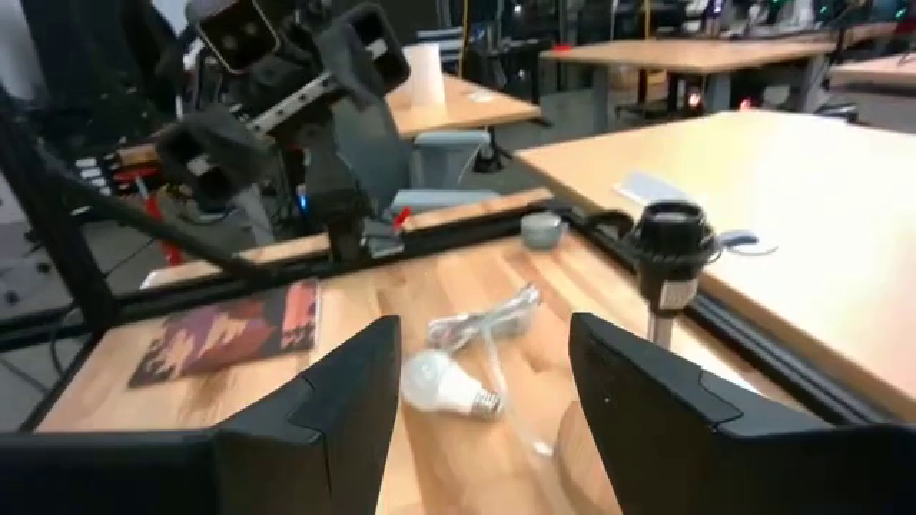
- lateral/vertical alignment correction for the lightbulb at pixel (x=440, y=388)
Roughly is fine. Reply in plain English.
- 3 centimetres to the left and 21 centimetres down in the gripper's frame.
